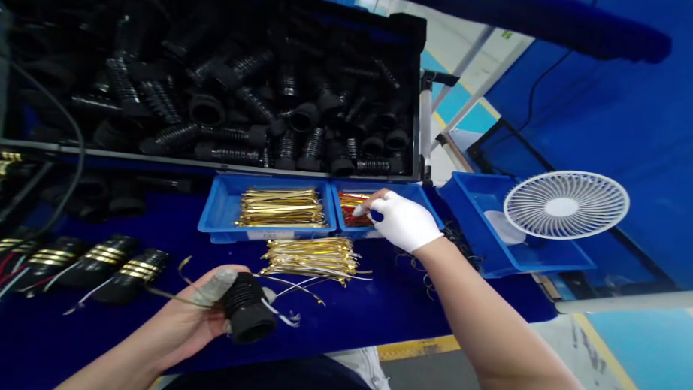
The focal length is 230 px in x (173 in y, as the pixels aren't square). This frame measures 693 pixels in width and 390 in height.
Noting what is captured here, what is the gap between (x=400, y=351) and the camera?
41.74 inches

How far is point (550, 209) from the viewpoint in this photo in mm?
392

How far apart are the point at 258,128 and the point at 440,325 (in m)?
0.498

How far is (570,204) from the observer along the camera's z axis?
1.238 ft

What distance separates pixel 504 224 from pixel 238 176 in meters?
0.570

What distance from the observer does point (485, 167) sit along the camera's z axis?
70.9 cm

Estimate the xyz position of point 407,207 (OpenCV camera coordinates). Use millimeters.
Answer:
(86, 25, 331)

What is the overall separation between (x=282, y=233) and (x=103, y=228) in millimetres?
261

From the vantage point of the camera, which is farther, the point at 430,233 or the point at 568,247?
the point at 568,247

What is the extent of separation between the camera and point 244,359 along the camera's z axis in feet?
0.877

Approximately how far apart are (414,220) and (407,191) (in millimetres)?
199

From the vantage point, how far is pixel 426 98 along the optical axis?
2.332ft

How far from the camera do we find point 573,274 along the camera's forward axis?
19.09 inches

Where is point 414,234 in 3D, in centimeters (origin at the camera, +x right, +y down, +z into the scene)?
(9.1, 7.2, 31.2)

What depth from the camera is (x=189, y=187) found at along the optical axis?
41.9 centimetres

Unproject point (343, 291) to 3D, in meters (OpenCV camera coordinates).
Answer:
(-0.005, 0.205, 0.355)

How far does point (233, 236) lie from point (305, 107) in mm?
292

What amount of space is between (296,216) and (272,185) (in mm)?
101

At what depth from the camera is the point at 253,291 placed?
0.770 feet
